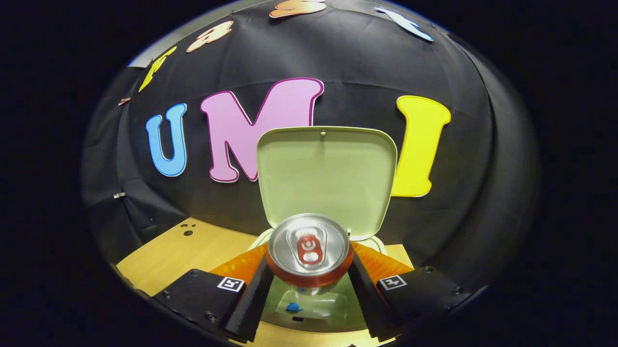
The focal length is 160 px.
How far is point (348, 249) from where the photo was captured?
87 millimetres

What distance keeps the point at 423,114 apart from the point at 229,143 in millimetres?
494

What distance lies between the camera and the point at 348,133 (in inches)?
6.85

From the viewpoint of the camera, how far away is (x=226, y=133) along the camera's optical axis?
35.6 cm

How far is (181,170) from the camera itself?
1.412ft

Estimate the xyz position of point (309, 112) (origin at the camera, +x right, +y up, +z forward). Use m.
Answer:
(0.002, 0.162, 0.308)

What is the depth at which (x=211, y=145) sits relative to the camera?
0.379 meters

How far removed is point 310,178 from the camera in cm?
20.8

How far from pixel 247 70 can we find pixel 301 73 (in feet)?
0.485

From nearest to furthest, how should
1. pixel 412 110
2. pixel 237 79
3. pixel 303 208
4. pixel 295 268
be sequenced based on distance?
pixel 295 268
pixel 303 208
pixel 412 110
pixel 237 79

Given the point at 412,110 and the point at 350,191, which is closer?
the point at 350,191

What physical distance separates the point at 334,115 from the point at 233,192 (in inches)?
15.31

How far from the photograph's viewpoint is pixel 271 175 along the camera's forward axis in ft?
0.716

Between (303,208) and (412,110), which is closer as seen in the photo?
(303,208)

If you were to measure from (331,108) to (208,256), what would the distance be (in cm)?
71.5

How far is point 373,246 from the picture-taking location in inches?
7.84

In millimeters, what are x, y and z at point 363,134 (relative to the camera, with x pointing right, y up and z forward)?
(65, 60, 170)

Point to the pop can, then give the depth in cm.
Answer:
(309,250), 8.9 cm
